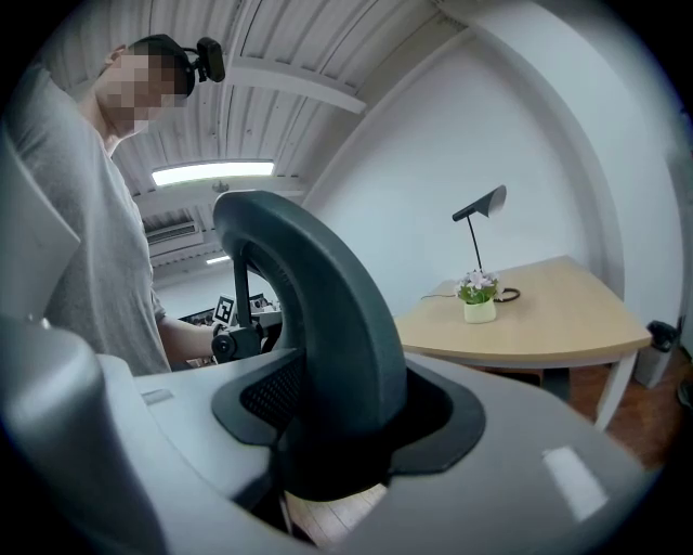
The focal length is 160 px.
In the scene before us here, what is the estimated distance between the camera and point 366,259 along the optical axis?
2.060 metres

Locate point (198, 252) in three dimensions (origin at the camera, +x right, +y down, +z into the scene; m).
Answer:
(-3.739, -0.513, 3.240)

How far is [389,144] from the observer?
1.365 meters

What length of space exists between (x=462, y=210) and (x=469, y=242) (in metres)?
0.577

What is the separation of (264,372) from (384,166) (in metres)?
1.872

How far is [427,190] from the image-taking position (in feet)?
4.106

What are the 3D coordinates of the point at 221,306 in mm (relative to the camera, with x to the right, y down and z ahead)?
(-281, 75, 307)

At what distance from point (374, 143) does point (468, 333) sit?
1903 millimetres

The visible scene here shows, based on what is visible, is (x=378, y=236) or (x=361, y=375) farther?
(x=378, y=236)

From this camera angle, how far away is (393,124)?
1245mm

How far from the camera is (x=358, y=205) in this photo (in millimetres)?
1925

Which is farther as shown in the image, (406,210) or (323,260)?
(406,210)

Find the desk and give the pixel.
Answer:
(541, 315)

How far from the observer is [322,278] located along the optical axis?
0.067 metres

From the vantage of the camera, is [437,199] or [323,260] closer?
[323,260]

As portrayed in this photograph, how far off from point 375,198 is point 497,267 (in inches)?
53.10

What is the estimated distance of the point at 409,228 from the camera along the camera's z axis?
58.60 inches

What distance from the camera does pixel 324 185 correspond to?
2.352 meters
